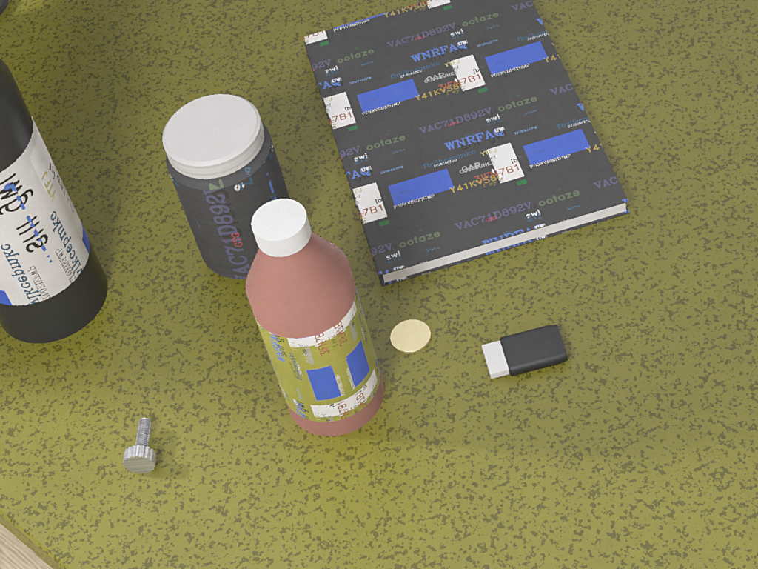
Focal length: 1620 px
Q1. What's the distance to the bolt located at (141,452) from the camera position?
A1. 961 mm

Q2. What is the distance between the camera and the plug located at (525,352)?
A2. 971 mm

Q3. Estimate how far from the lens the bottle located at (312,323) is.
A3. 886 mm

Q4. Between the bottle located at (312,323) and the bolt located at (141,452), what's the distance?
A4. 151 mm

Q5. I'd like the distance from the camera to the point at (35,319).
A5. 1035 mm

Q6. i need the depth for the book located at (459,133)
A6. 1094 mm

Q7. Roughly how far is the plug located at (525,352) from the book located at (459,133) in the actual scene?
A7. 191 mm

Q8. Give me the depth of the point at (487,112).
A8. 1102 mm

